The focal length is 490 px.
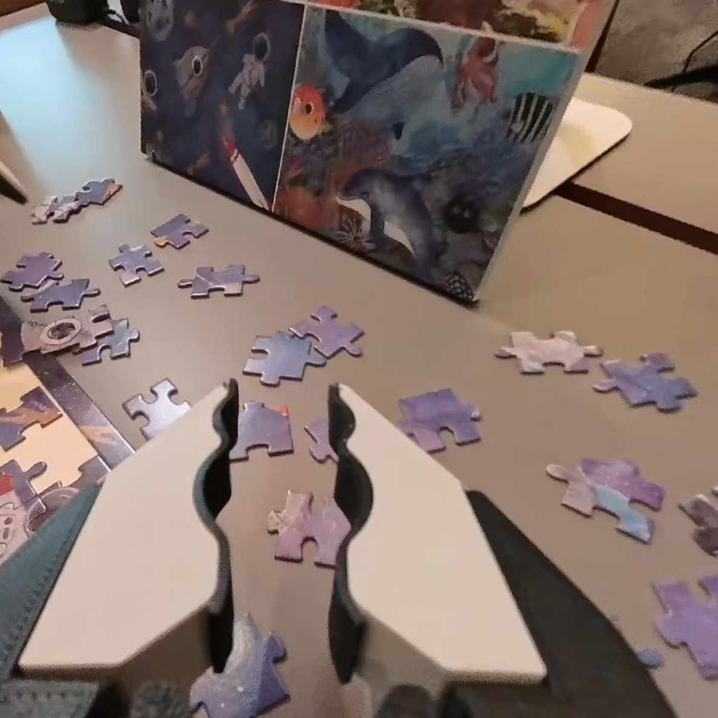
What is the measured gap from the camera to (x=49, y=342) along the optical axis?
26.0 centimetres

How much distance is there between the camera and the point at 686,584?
0.186 meters

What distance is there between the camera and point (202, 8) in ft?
1.101

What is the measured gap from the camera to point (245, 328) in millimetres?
274

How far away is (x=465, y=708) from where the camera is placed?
58mm

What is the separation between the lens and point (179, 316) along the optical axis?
0.920 ft

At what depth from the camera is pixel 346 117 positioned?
30.0cm

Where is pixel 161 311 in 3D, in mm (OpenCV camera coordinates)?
(-119, -27, 283)

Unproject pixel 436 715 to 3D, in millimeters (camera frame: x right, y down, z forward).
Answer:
(10, 48, 61)

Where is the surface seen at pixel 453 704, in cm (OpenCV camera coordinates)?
(1.2, 4.5, 6.0)

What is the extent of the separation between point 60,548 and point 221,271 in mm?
254

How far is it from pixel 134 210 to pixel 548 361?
29.5 centimetres

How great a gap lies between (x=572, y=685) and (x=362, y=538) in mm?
34

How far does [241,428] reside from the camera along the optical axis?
0.226 m

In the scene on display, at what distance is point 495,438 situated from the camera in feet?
0.749

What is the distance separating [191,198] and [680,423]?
328mm
